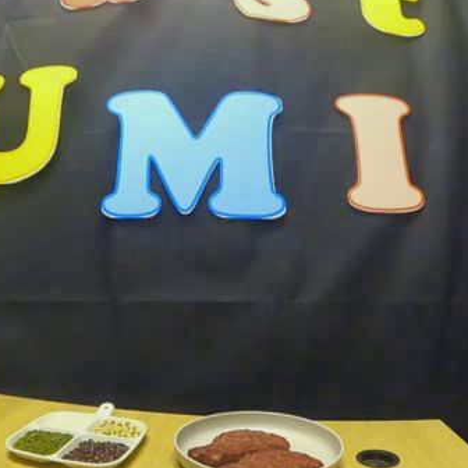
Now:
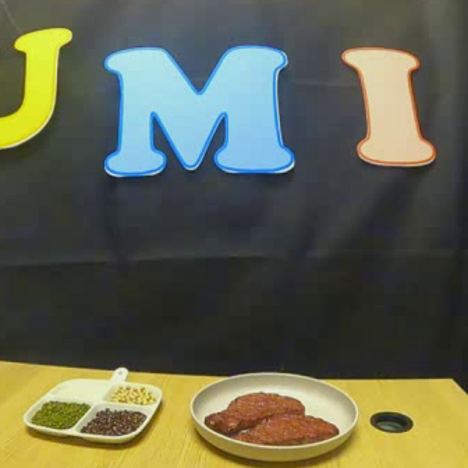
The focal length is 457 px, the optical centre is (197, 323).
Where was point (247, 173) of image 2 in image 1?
[239, 218]
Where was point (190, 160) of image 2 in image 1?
[184, 204]
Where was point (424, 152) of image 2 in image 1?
[412, 199]
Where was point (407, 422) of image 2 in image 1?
[393, 459]
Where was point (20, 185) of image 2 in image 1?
[18, 221]
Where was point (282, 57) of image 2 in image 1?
[277, 103]
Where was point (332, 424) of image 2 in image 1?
[316, 459]
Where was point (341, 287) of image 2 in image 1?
[329, 331]
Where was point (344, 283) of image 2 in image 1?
[332, 327]
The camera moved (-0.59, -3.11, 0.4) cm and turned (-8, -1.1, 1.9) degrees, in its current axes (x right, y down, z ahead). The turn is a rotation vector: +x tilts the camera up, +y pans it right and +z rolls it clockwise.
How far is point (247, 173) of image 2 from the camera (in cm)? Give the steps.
Match in image 1: (239, 218)
Lens distortion: too large to triangulate
Depth ~ 77.0 cm
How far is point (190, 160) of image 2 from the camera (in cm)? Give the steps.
Match in image 1: (184, 204)
Lens distortion: too large to triangulate
Depth ~ 77.0 cm
